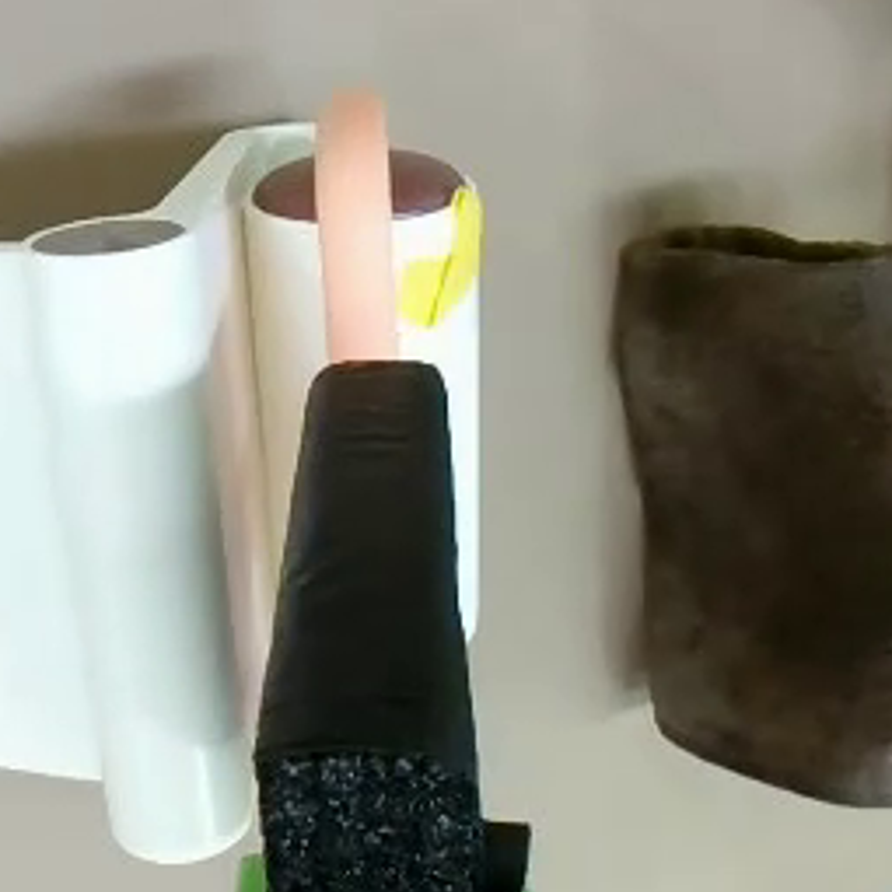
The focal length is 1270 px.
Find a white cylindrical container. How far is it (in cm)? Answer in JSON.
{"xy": [124, 306], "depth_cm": 17.5}
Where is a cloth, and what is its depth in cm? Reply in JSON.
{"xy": [816, 393], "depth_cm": 31.5}
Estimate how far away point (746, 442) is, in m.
0.34
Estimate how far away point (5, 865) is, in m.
0.31
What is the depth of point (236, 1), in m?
0.26
